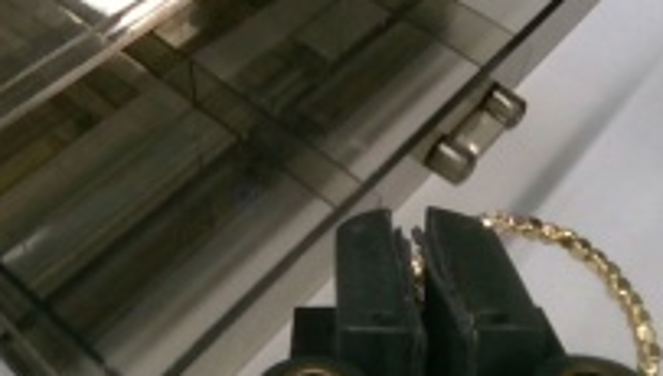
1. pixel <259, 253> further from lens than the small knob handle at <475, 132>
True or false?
true
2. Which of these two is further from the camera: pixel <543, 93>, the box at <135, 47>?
pixel <543, 93>
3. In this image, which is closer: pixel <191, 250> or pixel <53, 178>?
pixel <53, 178>
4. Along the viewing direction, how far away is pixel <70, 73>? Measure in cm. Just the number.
16.8
